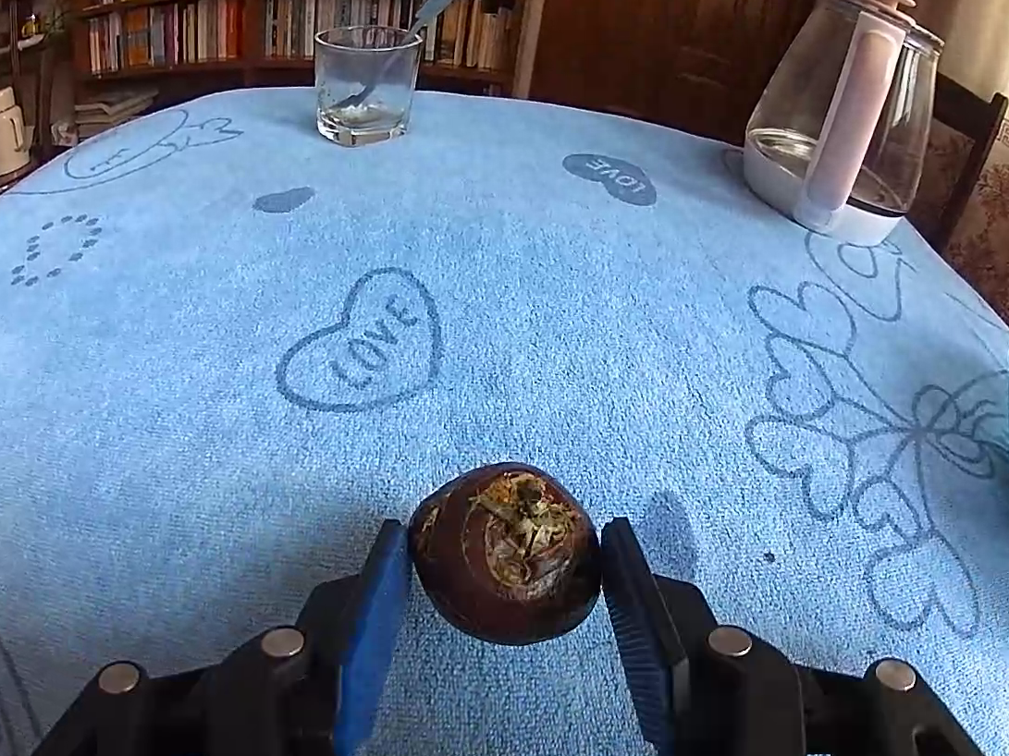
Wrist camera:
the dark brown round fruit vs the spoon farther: spoon
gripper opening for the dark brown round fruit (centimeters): 4
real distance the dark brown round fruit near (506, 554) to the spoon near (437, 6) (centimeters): 33
